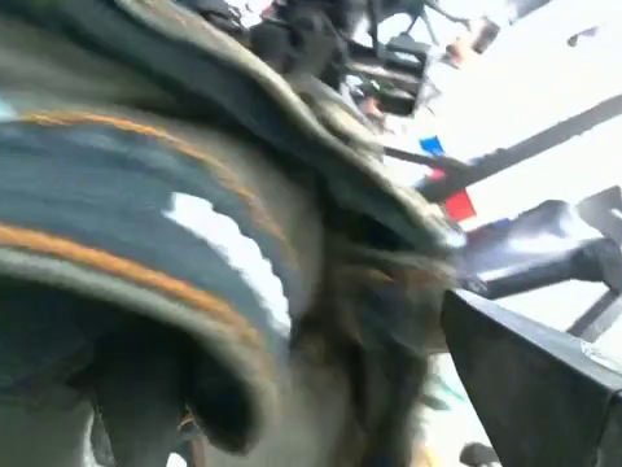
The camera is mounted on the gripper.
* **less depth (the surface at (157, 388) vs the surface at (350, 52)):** The surface at (157, 388).
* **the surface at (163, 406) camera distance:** 80 mm.
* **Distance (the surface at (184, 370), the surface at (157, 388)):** 14 mm.
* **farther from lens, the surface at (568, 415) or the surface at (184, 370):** The surface at (184, 370).
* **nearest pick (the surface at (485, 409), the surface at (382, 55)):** The surface at (485, 409).
